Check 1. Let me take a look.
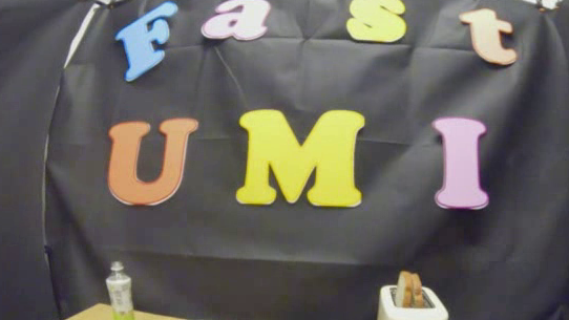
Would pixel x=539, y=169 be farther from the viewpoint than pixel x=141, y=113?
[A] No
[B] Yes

[A] No

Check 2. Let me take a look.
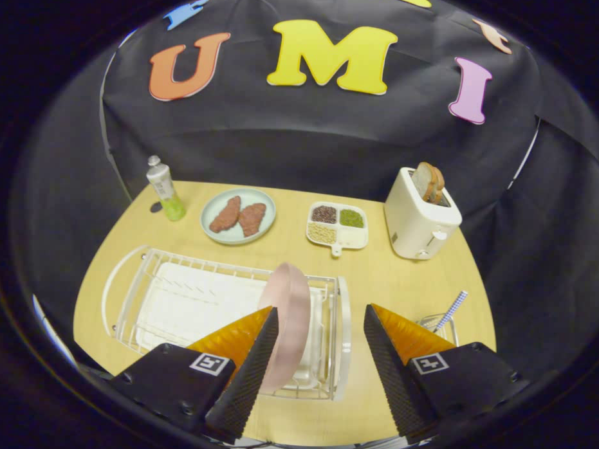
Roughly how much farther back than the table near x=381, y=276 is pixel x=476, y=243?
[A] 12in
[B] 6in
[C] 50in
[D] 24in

[A] 12in

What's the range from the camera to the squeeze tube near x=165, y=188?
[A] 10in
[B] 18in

[B] 18in

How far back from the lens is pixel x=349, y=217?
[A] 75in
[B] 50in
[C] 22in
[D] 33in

[C] 22in

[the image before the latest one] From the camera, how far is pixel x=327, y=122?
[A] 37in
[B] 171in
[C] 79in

[A] 37in

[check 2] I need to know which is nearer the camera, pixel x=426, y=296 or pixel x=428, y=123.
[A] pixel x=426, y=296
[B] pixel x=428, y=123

[A] pixel x=426, y=296

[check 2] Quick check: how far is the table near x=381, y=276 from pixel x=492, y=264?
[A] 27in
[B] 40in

[A] 27in

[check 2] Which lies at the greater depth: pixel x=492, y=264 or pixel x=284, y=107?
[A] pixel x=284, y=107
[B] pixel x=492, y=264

[B] pixel x=492, y=264

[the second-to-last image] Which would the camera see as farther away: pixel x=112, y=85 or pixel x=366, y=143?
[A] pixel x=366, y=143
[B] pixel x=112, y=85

[B] pixel x=112, y=85

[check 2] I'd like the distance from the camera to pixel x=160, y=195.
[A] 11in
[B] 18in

[B] 18in

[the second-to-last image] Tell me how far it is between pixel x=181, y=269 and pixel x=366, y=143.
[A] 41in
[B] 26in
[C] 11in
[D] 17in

[B] 26in

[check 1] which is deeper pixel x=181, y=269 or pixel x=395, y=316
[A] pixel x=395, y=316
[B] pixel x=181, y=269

[B] pixel x=181, y=269

